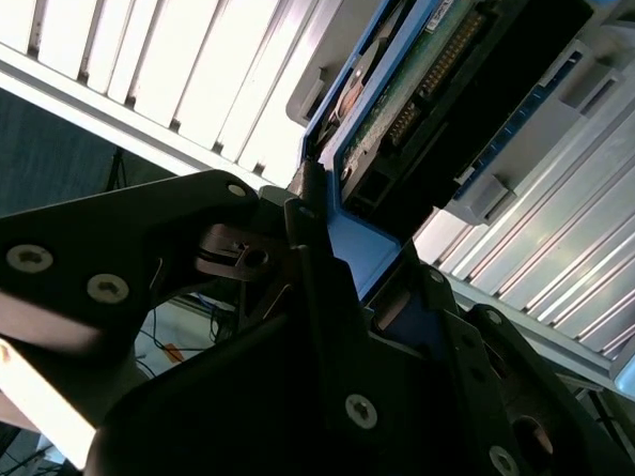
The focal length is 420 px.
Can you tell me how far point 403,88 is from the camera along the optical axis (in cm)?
12.4

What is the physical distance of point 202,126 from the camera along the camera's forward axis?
36.0 cm

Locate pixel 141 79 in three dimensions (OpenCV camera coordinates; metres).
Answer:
(-0.143, -0.129, 0.342)

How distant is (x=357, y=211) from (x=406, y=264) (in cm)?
2.3

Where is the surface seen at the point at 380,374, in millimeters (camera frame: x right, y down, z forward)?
(11, 24, 73)

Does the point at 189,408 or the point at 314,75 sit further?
the point at 314,75

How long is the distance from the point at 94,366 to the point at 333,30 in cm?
30.5

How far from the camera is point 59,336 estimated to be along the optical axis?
6.5cm

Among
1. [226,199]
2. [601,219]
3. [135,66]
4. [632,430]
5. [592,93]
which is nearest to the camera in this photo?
[226,199]

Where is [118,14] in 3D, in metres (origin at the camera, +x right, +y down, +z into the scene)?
(-0.150, -0.169, 0.316)

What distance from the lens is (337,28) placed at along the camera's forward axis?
1.024 ft

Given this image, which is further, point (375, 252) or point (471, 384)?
point (375, 252)

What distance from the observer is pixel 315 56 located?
32.4cm

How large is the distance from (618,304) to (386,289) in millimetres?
433

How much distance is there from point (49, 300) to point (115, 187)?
1196 millimetres

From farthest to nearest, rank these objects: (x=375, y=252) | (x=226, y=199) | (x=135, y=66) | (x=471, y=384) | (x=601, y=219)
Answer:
(x=601, y=219) → (x=135, y=66) → (x=375, y=252) → (x=226, y=199) → (x=471, y=384)

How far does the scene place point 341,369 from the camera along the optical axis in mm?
70

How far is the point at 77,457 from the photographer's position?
0.214ft

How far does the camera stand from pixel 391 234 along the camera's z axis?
0.132 meters

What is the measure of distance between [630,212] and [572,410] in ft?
1.245

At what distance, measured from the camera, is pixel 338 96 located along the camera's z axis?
0.225 metres

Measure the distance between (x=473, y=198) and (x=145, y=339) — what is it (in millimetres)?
1338

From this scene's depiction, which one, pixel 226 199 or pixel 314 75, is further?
pixel 314 75
